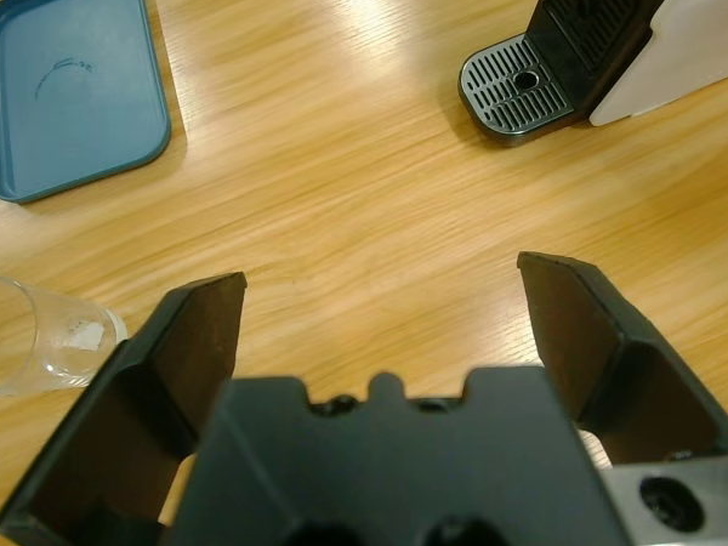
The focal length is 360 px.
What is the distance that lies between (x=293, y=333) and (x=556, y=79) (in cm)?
30.0

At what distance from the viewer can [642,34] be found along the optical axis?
22.4cm

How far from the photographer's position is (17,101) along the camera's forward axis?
0.352 meters

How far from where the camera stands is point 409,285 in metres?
0.293

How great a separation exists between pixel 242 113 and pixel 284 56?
6.9 centimetres

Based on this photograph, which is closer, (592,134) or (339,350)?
(339,350)

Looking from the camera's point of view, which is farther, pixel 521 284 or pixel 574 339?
pixel 521 284

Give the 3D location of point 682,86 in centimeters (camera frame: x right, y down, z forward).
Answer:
(26.9, -15.8, 29.9)

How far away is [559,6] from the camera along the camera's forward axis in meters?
0.271

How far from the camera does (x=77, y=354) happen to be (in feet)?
0.824

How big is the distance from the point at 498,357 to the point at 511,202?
0.432 feet

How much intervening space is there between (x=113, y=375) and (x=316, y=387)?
0.217 metres

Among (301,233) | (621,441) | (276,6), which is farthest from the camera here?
(276,6)

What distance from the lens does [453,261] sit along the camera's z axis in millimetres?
297

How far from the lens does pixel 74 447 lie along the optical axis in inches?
2.40

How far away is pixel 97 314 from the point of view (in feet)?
0.907

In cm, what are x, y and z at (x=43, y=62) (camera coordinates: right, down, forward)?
(-31.0, -20.3, 36.1)
